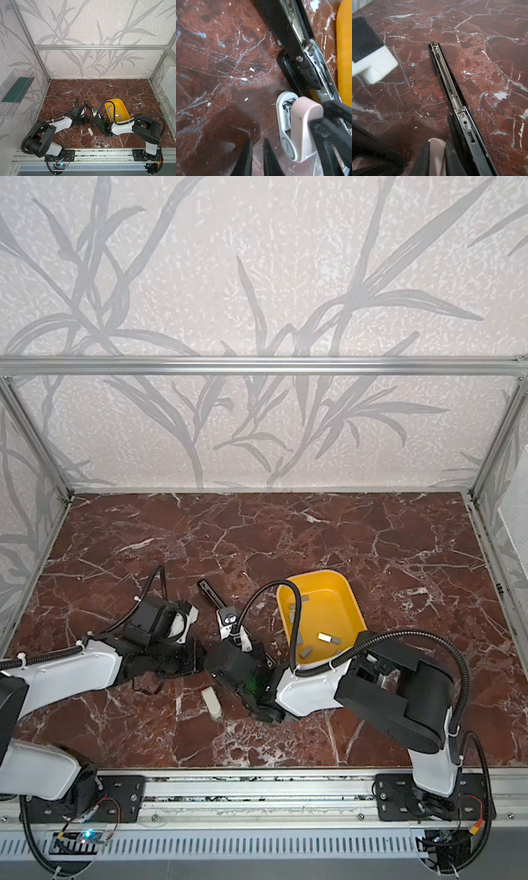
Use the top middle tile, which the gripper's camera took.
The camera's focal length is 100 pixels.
Up/down to aim the fingers at the pink lid at (299, 121) (camera frame)	Up
side offset from the fingertips to the pink lid at (299, 121)	Right by 1.4 inches
